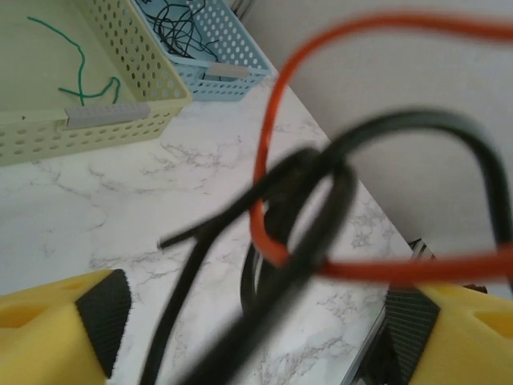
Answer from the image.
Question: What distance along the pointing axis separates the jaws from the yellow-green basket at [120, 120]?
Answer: Close to 0.224 m.

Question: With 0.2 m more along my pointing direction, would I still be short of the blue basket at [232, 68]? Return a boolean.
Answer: true

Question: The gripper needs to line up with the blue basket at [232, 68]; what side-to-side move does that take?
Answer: Roughly 0.041 m to the left.

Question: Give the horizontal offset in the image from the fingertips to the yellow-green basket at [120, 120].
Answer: Just about 0.135 m to the left.

